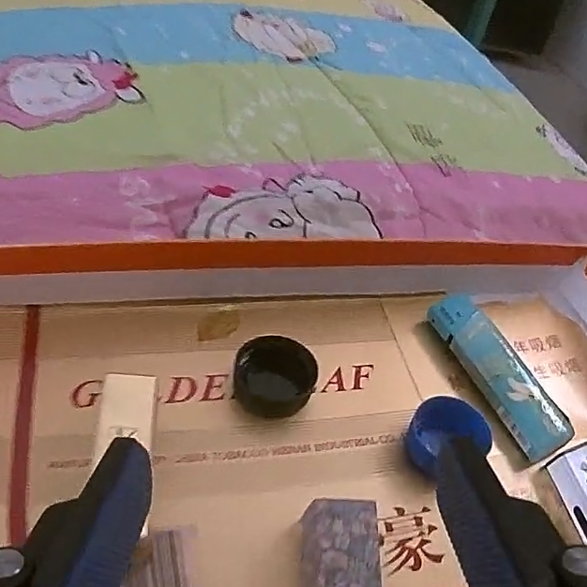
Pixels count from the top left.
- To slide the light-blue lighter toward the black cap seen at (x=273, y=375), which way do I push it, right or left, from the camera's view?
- left
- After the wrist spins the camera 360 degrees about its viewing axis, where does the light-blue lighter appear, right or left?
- right
